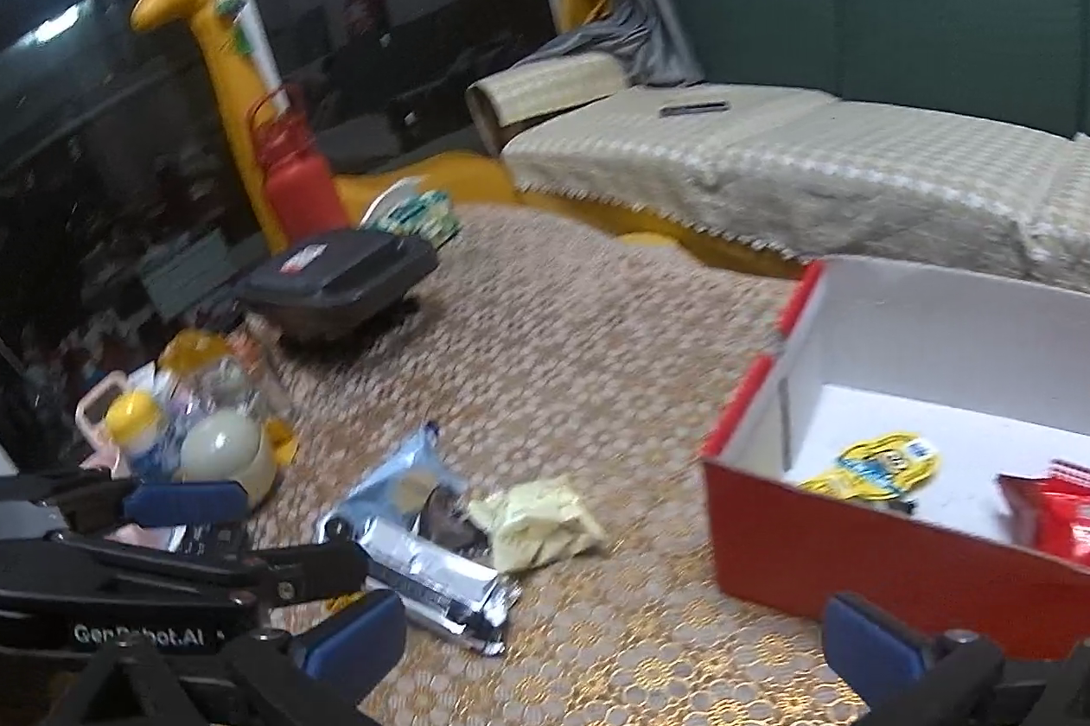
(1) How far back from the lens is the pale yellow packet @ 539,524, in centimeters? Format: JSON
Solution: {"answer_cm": 38.1}
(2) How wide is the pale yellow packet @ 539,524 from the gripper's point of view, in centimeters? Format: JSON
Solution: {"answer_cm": 6.2}
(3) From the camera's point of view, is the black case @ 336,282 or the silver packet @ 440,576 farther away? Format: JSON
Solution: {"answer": "black case"}
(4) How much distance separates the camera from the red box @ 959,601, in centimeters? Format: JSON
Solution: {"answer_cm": 25.5}
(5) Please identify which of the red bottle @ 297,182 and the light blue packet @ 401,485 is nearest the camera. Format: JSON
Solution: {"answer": "light blue packet"}
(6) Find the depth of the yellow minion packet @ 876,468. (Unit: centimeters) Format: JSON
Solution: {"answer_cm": 38.5}
